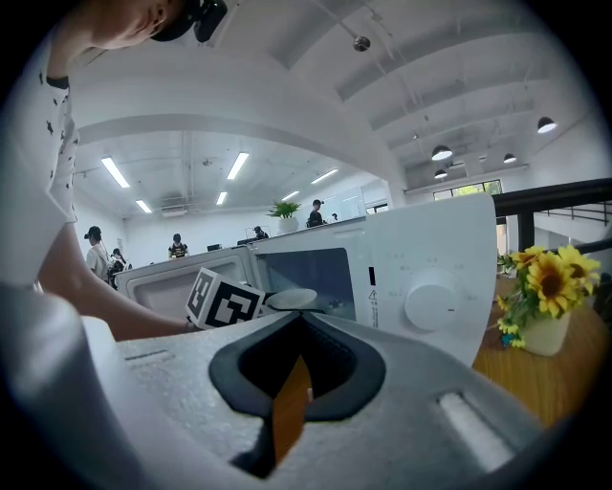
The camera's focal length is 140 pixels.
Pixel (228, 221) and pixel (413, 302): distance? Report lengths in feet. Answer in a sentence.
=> A string stretched from pixel (228, 221) to pixel (413, 302) would measure 20.1 ft.
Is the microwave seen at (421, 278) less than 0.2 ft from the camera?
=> Nope
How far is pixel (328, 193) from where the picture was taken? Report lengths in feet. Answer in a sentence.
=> Relative to the camera, pixel (328, 193) sits at a depth of 17.4 ft.
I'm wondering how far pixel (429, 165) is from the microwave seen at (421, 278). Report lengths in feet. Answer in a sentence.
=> The estimated distance from pixel (429, 165) to the microwave seen at (421, 278) is 21.0 ft.
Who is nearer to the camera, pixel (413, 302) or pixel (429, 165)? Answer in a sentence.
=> In this photo, of pixel (413, 302) and pixel (429, 165), the one closer to the camera is pixel (413, 302).
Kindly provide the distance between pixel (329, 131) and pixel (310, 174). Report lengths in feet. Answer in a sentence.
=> The vector from pixel (329, 131) to pixel (310, 174) has a length of 10.2 ft.
